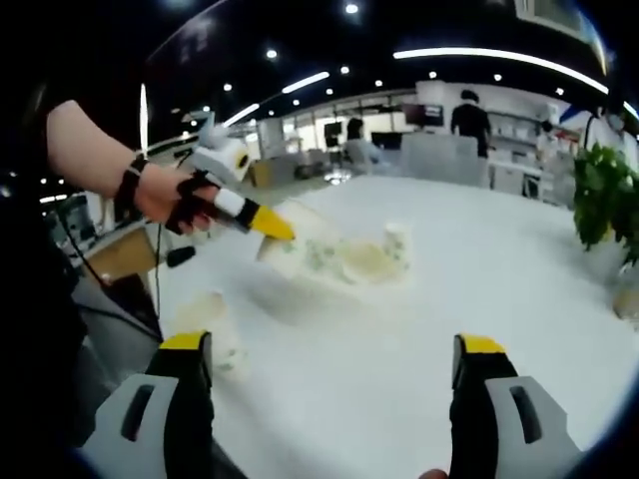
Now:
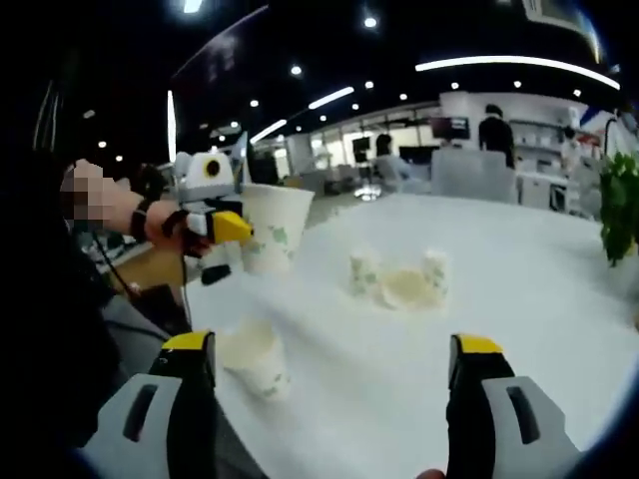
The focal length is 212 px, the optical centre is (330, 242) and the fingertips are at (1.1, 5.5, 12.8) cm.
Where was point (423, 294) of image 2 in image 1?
[384, 267]
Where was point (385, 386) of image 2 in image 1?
[345, 363]
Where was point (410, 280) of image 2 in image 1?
[371, 254]
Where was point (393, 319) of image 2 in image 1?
[353, 293]
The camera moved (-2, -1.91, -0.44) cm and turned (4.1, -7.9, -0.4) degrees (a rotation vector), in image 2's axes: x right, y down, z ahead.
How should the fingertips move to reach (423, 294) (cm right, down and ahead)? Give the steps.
Same point in image 1: (384, 267)
Lens distortion: small
With the camera's turn undone = (384, 267) rotated by (-4.1, 7.9, 0.4) degrees = (417, 285)
Parallax in y = 285 - 294 = -9 px, too small to triangulate
Estimated depth ≈ 31.2 cm
Right of the camera ≈ 15.1 cm
Down from the camera ≈ 8.5 cm
Offset = (right, down, depth) - fingertips = (15.1, 8.5, 31.2) - (1.1, 5.5, 12.8) = (14.0, 3.0, 18.4) cm
Between the fingers? no
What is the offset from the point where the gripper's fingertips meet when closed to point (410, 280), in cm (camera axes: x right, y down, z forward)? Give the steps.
Same point in image 1: (371, 254)
Lens distortion: too large to triangulate
Estimated depth ≈ 30.7 cm
Right of the camera ≈ 12.4 cm
Down from the camera ≈ 5.9 cm
Offset = (right, down, depth) - fingertips = (12.4, 5.9, 30.7) - (1.1, 5.5, 12.8) = (11.3, 0.4, 17.9) cm
Between the fingers? no
